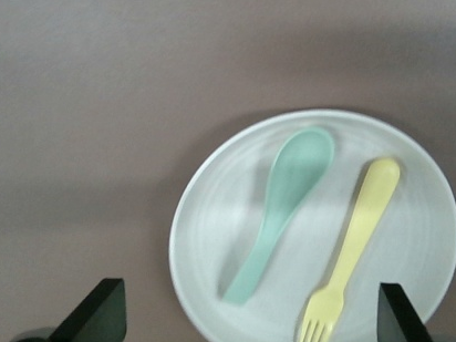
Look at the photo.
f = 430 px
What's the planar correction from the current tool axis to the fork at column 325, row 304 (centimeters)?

right by 4.5, down by 7.2

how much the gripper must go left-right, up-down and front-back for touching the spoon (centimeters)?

right by 2.6, up by 4.2, forward by 12.3

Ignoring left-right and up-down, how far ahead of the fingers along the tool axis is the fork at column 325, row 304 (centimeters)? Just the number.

15.1

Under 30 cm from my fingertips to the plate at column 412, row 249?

Yes.

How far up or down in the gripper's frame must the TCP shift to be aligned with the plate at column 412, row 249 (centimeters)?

down by 3.0

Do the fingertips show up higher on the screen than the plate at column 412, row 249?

No.

